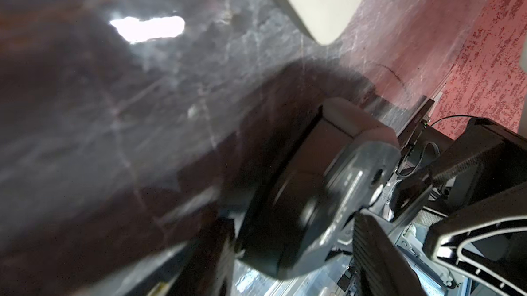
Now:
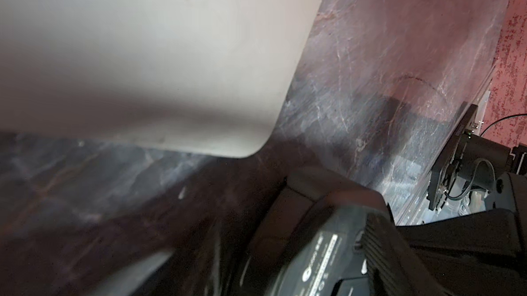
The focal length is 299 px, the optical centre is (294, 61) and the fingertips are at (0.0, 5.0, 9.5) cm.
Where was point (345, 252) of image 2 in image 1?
[363, 188]
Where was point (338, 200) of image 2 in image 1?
[372, 136]
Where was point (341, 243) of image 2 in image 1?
[363, 178]
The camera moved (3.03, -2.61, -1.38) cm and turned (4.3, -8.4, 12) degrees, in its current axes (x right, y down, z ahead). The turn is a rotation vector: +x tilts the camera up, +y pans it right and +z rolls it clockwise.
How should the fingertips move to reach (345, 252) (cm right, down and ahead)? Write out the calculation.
Same point in image 1: (363, 188)
Lens distortion: small
With the camera's turn undone = (363, 188) rotated by (-4.3, 8.4, -12) degrees = (445, 199)
Parallax in x = 445 - 345 = 100 px
Pixels from centre = 445 - 294 = 151 px
Depth = (focal length * move right - pixels from centre * move ahead) / parallax = (299 * 3.03 - 151 * (-1.38)) / 100 = (905.97 - (-208.38)) / 100 = 1114.35 / 100 = 11.1 cm
Right of the camera ~ 1.9 cm
Down from the camera ~ 6.7 cm
Offset = (right, down, depth) - fingertips = (1.9, 6.7, 11.1) - (0.0, 5.0, 9.5) = (1.9, 1.7, 1.6) cm
Between the fingers? no
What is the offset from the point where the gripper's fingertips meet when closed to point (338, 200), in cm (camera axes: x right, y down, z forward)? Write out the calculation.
Same point in image 1: (372, 136)
Lens distortion: small
With the camera's turn undone = (372, 136) rotated by (-4.3, 8.4, -12) degrees = (441, 141)
Parallax in x = 441 - 338 = 103 px
Pixels from centre = 441 - 294 = 147 px
Depth = (focal length * move right - pixels from centre * move ahead) / parallax = (299 * 3.03 - 147 * (-1.38)) / 103 = (905.97 - (-202.86)) / 103 = 1108.83 / 103 = 10.8 cm
Right of the camera ~ 1.6 cm
Down from the camera ~ 4.7 cm
Offset = (right, down, depth) - fingertips = (1.6, 4.7, 10.8) - (0.0, 5.0, 9.5) = (1.6, -0.3, 1.3) cm
Between the fingers? maybe
